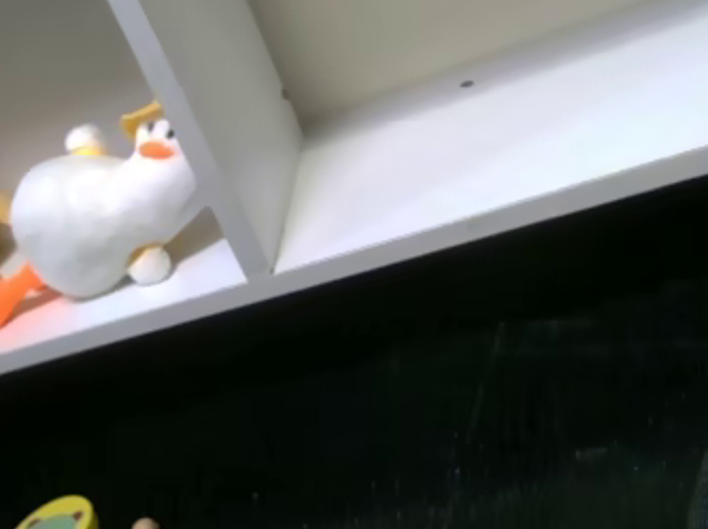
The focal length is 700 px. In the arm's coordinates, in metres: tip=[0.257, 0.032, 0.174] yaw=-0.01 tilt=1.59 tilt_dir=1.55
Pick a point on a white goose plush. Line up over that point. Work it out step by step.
White goose plush: at (103, 207)
Where the gripper would land: below the image
Error right in the image ≈ -0.112 m
Error up in the image ≈ 0.241 m
Image right, in the arm's axes = (cos(yaw), sin(yaw)) = (cos(-0.01), sin(-0.01)) = (1.000, -0.010)
Image up, in the arm's axes = (-sin(yaw), cos(yaw)) = (0.010, 1.000)
Move = error right · image right + error up · image up = -0.112 · (1.000, -0.010) + 0.241 · (0.010, 1.000) = (-0.110, 0.242) m
New position = tip + move = (0.257, 0.032) + (-0.110, 0.242) = (0.147, 0.274) m
Distance to move = √((-0.110)² + 0.242²) = 0.266 m
Lined up to begin with (within 0.02 m)? 0.266 ≥ 0.02, so no
